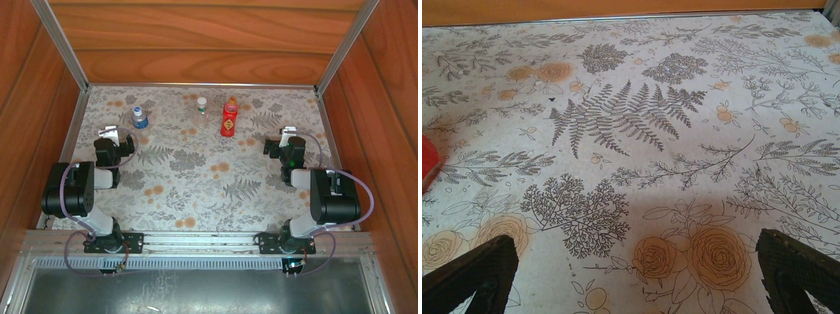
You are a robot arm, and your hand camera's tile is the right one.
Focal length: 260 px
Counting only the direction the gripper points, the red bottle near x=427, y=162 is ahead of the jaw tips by 105 millimeters.
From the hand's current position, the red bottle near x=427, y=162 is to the left.
